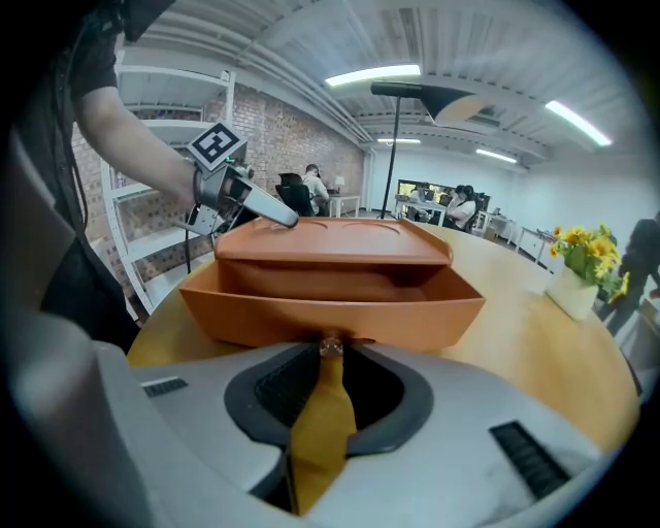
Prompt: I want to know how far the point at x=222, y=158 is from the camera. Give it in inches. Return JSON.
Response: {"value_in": 5.5}

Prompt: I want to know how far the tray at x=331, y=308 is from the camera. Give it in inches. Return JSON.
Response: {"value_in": 4.1}

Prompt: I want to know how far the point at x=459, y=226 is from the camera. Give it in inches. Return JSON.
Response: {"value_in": 80.0}

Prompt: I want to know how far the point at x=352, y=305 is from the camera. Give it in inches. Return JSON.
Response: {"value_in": 4.0}

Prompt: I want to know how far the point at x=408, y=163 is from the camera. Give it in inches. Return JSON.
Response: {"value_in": 165.4}

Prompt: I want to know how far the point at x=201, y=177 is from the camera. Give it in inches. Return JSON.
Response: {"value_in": 5.7}

